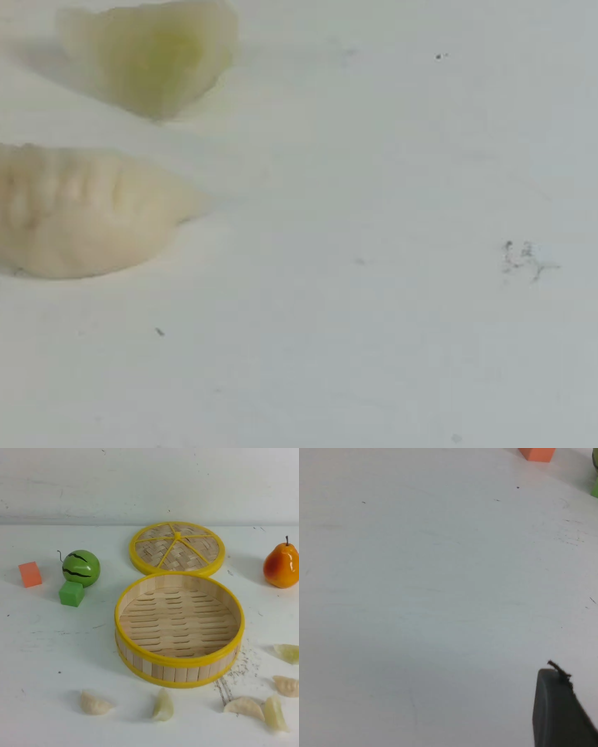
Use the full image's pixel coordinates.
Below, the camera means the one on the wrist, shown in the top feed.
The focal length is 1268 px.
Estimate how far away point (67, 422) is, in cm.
27.9
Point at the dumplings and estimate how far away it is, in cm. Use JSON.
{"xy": [80, 211], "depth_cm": 30.4}
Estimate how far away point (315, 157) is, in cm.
34.5
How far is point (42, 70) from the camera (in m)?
0.379
